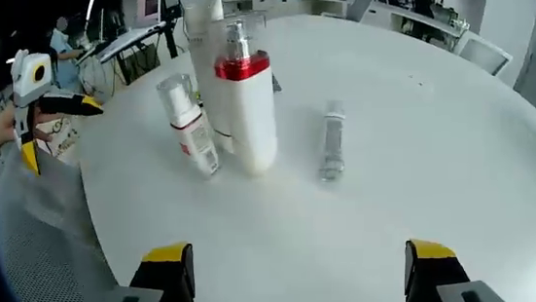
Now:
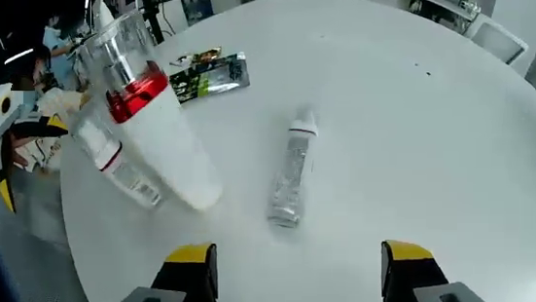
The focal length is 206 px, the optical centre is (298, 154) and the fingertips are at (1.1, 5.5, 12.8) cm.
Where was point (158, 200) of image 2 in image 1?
[216, 168]
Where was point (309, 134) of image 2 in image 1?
[341, 120]
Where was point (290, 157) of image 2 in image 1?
[331, 132]
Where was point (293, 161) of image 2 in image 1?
[333, 134]
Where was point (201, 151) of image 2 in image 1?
[274, 123]
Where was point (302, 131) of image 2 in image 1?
[335, 117]
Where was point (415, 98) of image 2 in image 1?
[413, 103]
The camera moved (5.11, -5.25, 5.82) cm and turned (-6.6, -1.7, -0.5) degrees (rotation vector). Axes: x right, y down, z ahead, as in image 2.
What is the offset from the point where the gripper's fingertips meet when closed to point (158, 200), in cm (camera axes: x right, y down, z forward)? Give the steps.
Same point in image 1: (216, 168)
Lens distortion: too large to triangulate
Estimated depth ≈ 16.4 cm
Right of the camera ≈ -13.8 cm
Down from the camera ≈ 4.5 cm
Offset = (right, down, depth) - fingertips = (-13.8, 4.5, 16.4) - (1.1, 5.5, 12.8) = (-14.9, -1.0, 3.6) cm
Between the fingers? no
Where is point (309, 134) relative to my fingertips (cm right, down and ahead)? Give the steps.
Same point in image 1: (341, 120)
Lens distortion: small
Without the rotation = (341, 120) rotated by (6.6, 1.7, 0.5) degrees = (349, 95)
Shift in x = 349 - 309 = 40 px
Pixels from centre = 349 - 298 = 51 px
Depth = (focal length × move right - pixels from centre × move ahead) / shift = (206 × 5.11 - 51 × 5.82) / 40 = (1052.66 - 296.82) / 40 = 755.84 / 40 = 18.9 cm
Right of the camera = (x - centre x) × depth / focal length = (309 - 298) × 18.9 / 206 = 1.0 cm
Down from the camera = (y - centre y) × depth / focal length = (134 - 154) × 18.9 / 206 = -1.8 cm
Offset = (right, down, depth) - fingertips = (1.0, -1.8, 18.9) - (1.1, 5.5, 12.8) = (-0.1, -7.3, 6.1) cm
Between the fingers? no
